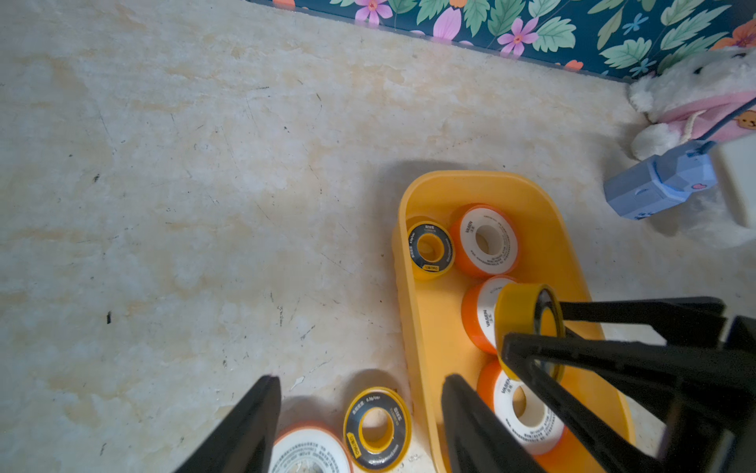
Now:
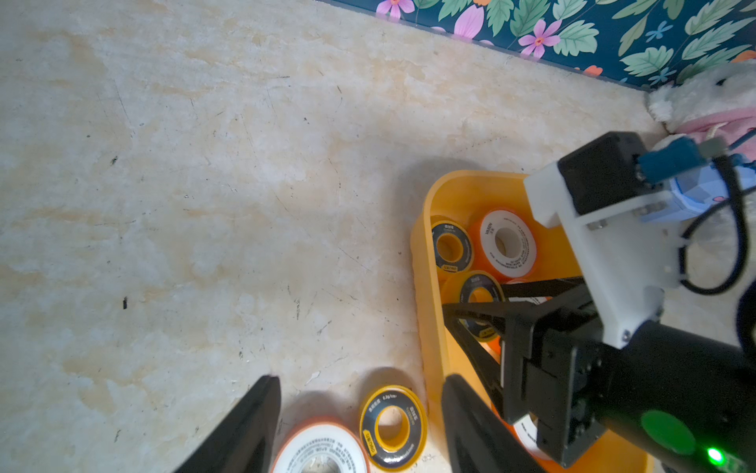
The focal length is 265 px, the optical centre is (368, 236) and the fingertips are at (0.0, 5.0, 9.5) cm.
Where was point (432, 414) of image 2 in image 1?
[416, 414]
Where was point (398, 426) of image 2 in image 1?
[383, 428]
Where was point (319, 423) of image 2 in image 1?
[303, 427]
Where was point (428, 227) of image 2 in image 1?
[404, 229]
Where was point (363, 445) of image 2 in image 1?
[347, 448]
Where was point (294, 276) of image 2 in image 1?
[277, 283]
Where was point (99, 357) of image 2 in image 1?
[84, 372]
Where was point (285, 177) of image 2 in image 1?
[266, 186]
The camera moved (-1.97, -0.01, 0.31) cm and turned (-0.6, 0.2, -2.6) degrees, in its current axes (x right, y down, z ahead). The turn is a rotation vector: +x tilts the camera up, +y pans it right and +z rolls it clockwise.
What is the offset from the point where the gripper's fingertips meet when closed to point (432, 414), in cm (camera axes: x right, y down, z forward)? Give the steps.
Match in image 1: (416, 414)
Lens distortion: small
Without the rotation = (416, 414) rotated by (0.6, -0.2, 2.6) degrees = (407, 412)
Shift in x = 407 - 432 = -25 px
Pixels from centre = 407 - 368 = 39 px
Depth = (focal length · move right - pixels from centre · move ahead) / shift = (265 · (-1.97) - 39 · 0.31) / (-25) = (-522.05 - 12.09) / (-25) = -534.14 / (-25) = 21.4 cm
Right of the camera ≈ 5.2 cm
Down from the camera ≈ 13.5 cm
Offset = (right, down, depth) - fingertips = (5.2, 13.5, 21.4) - (0.0, 5.0, 9.5) = (5.2, 8.5, 11.9) cm
Between the fingers? no
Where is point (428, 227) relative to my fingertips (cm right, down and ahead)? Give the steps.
Match in image 1: (404, 229)
Lens distortion: small
Without the rotation = (404, 229) rotated by (0.6, -0.2, 2.6) degrees = (403, 228)
Shift in x = 403 - 428 = -25 px
Pixels from centre = 403 - 368 = 35 px
Depth = (focal length · move right - pixels from centre · move ahead) / shift = (265 · (-1.97) - 35 · 0.31) / (-25) = (-522.05 - 10.85) / (-25) = -532.9 / (-25) = 21.3 cm
Right of the camera = (x - centre x) · depth / focal length = (428 - 368) · 21.3 / 265 = 4.8 cm
Down from the camera = (y - centre y) · depth / focal length = (227 - 236) · 21.3 / 265 = -0.7 cm
Offset = (right, down, depth) - fingertips = (4.8, -0.7, 21.3) - (0.0, 5.0, 9.5) = (4.8, -5.7, 11.8) cm
Between the fingers? no
